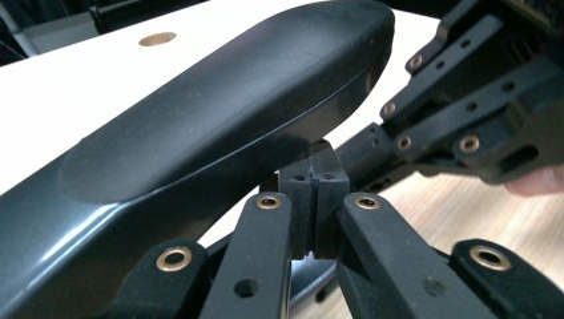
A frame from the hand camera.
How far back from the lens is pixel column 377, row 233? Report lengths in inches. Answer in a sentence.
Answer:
Measured from the camera, pixel column 377, row 233 is 2.5 in away.
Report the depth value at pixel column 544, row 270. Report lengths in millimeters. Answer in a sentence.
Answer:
The depth of pixel column 544, row 270 is 128 mm.
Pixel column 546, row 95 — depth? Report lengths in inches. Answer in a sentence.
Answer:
The camera sees pixel column 546, row 95 at a depth of 2.8 in.
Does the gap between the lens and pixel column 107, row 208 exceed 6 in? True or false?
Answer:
False
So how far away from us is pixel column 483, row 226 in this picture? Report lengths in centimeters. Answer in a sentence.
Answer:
The distance from the camera to pixel column 483, row 226 is 14.5 cm.
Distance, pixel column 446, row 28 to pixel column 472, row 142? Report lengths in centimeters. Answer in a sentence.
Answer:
The vector from pixel column 446, row 28 to pixel column 472, row 142 has a length of 5.0 cm.
